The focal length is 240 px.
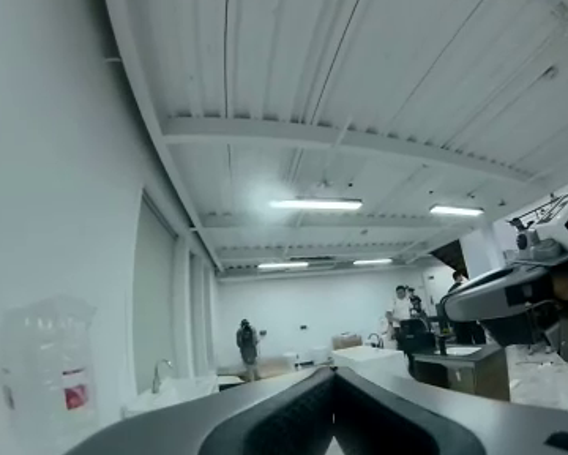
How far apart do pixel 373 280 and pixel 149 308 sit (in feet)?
13.645

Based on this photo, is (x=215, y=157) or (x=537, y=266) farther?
(x=215, y=157)

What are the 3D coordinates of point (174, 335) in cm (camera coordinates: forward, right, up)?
(295.8, -151.4, -141.0)

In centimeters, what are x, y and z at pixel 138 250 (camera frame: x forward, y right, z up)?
(219.1, -141.5, -19.9)

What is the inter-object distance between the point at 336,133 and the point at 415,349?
2.483 metres

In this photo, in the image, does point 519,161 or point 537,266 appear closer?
point 537,266

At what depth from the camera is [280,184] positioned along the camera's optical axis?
303.2 cm

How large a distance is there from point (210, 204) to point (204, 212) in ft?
0.974

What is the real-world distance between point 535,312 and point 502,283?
0.194 ft

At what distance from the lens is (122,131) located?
1.549 m

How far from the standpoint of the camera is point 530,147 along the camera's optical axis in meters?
2.102

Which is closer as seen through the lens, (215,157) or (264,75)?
(264,75)

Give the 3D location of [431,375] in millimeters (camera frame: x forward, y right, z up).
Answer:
(1891, 1491, -1547)

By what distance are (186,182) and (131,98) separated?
1.285 meters

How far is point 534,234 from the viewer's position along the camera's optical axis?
0.163 meters

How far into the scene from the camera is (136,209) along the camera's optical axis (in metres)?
1.826

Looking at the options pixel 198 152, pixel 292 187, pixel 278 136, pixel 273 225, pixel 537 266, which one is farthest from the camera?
pixel 273 225

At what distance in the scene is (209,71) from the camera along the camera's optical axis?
5.208ft

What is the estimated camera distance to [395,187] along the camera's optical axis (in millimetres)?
3174

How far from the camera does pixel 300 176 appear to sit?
2890mm

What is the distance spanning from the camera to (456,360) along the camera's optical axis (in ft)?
4.769

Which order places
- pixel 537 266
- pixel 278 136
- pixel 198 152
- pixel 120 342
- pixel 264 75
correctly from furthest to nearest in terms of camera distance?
1. pixel 198 152
2. pixel 278 136
3. pixel 264 75
4. pixel 120 342
5. pixel 537 266

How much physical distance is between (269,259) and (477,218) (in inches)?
176.45
